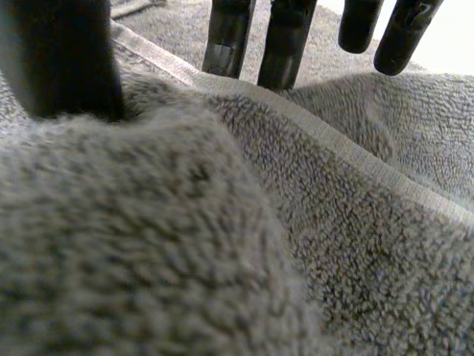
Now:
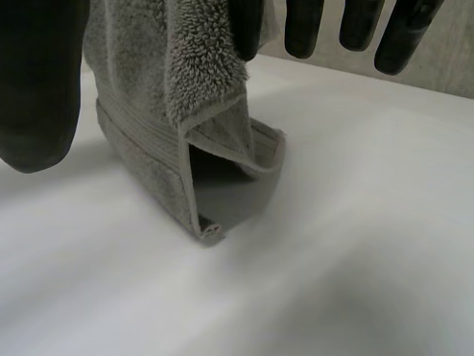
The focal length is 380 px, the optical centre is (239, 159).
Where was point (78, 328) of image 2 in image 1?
out of view
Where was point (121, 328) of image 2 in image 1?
out of view
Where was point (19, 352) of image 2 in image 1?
out of view
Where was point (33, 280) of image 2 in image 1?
out of view
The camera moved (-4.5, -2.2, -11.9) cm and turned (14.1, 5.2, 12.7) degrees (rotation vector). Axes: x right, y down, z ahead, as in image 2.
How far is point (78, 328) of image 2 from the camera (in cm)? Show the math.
Same point in image 1: out of view, so can't triangulate
Depth: about 21.5 cm
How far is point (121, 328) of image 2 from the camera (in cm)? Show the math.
Same point in image 1: out of view, so can't triangulate
Depth: about 21.6 cm
